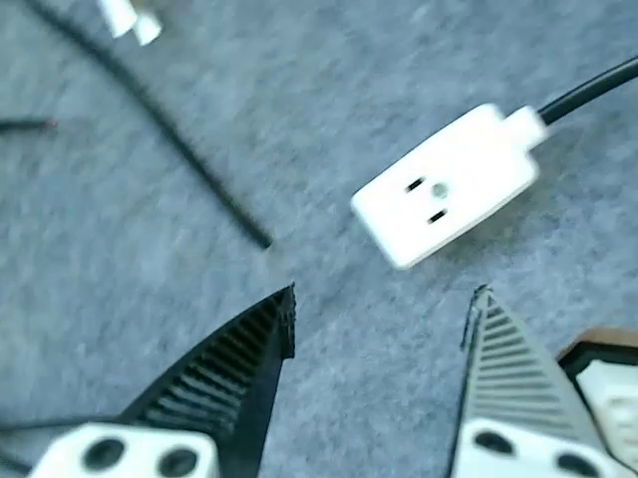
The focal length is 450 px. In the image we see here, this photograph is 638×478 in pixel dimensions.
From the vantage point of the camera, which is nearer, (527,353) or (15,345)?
(527,353)

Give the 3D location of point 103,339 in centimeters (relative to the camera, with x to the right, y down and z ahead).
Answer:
(-9.6, 4.4, 20.0)

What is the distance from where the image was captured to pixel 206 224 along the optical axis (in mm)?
173

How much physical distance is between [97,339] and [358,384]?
0.383 feet

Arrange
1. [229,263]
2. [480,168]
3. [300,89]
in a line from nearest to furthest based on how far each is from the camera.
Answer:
[480,168]
[300,89]
[229,263]

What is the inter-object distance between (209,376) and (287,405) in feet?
0.345

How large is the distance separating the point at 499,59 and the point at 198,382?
0.124 metres

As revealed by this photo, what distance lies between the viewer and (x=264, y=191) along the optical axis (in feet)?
0.539

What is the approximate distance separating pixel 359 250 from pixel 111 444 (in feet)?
0.349

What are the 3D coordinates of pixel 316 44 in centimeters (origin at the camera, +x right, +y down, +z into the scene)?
(-0.1, -6.3, 14.6)

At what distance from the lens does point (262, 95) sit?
154 mm

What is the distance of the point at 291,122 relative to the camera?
0.509 ft

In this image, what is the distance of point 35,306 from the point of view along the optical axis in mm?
202

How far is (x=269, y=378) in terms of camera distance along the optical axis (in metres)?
0.108

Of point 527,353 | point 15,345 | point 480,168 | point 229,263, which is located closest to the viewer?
point 527,353

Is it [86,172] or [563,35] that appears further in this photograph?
[86,172]

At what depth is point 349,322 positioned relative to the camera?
0.173 meters

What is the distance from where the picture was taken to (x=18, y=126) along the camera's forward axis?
0.176 m

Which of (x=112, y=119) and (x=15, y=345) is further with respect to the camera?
(x=15, y=345)

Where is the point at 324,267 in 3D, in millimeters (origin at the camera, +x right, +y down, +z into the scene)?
(2, 10, 169)

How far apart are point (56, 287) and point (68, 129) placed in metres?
0.069

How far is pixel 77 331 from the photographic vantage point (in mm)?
201

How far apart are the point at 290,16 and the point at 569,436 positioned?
5.36 inches
